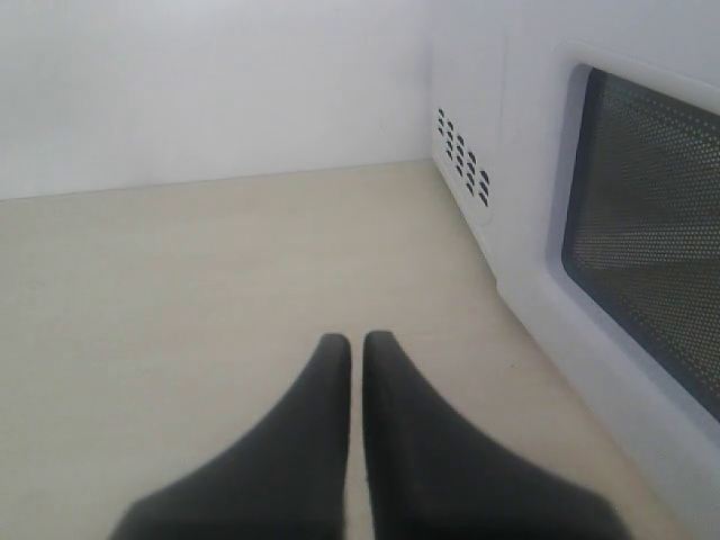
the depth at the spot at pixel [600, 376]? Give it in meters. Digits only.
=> 0.30
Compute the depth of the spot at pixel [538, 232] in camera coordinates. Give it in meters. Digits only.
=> 0.36
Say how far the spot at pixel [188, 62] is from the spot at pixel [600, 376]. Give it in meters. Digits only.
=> 0.49
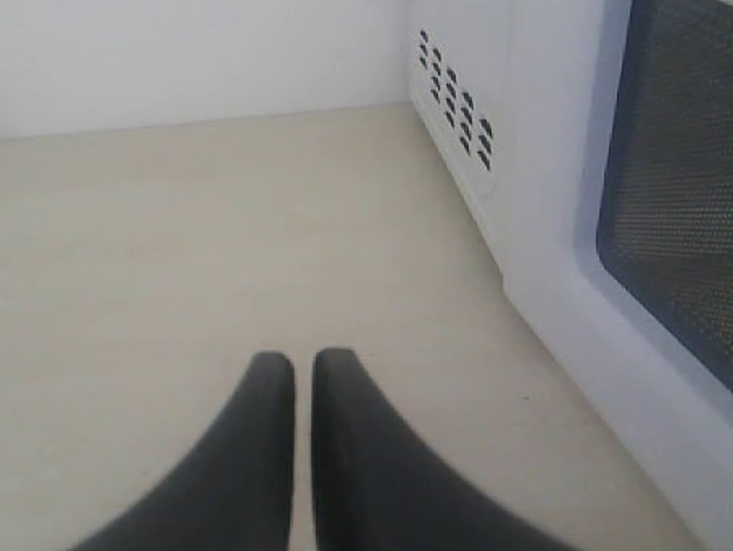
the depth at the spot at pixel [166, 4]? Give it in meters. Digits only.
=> 0.59
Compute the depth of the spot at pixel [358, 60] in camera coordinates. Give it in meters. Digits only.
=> 0.65
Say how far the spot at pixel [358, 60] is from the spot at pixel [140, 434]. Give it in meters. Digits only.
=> 0.39
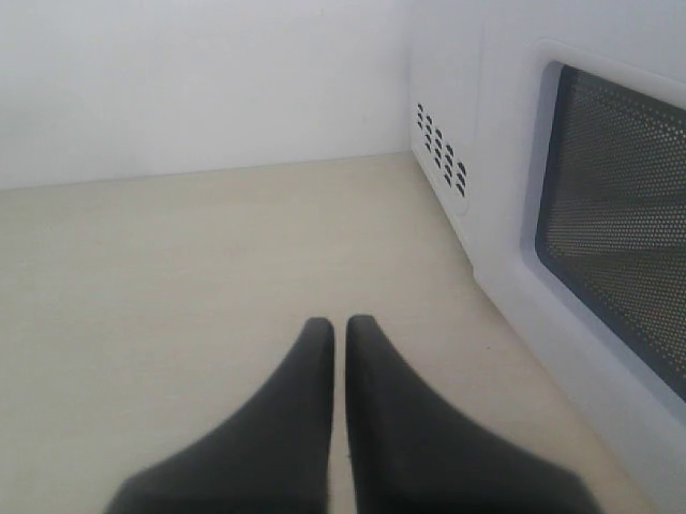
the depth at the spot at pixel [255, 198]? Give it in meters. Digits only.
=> 0.59
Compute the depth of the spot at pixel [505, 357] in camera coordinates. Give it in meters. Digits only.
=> 0.37
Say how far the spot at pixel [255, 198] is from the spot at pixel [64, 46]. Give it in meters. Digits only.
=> 0.25
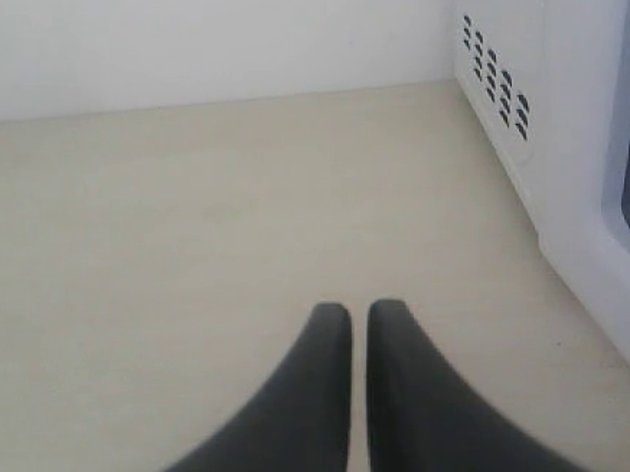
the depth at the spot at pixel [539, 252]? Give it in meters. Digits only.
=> 0.44
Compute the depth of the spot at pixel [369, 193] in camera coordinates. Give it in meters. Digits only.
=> 0.51
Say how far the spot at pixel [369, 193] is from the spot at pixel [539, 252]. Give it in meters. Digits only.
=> 0.13
